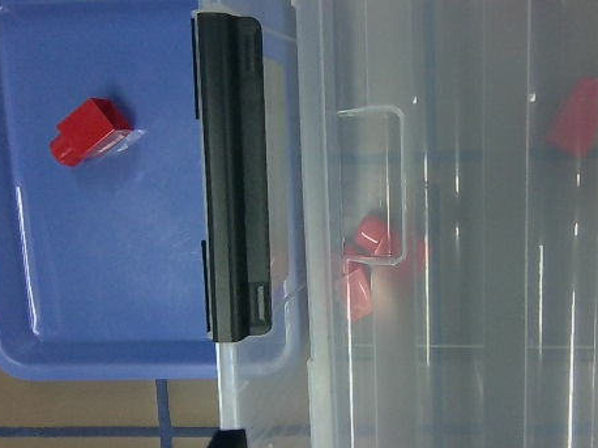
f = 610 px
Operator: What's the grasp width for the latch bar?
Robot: 3.1 centimetres
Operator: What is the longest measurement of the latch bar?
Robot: 16.9 centimetres
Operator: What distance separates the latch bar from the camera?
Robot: 31.8 centimetres
